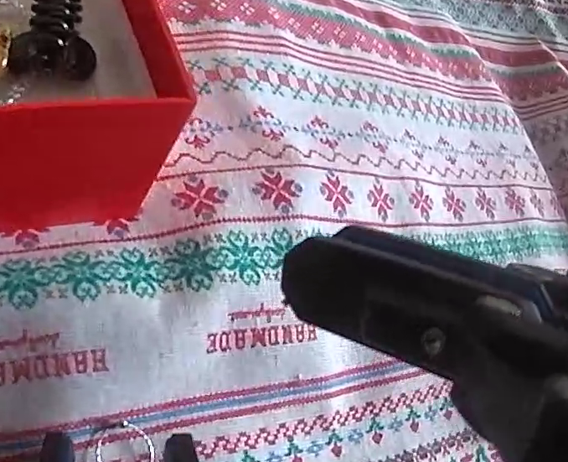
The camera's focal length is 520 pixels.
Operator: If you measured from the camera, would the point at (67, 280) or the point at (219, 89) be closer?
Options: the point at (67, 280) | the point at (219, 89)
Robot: the point at (67, 280)
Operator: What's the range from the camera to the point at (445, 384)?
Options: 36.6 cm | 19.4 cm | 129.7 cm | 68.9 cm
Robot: 19.4 cm
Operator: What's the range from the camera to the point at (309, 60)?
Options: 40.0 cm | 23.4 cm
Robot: 23.4 cm
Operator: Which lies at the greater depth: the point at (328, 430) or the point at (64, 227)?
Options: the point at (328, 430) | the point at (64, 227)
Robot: the point at (328, 430)
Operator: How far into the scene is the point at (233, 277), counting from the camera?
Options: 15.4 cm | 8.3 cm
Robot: 15.4 cm
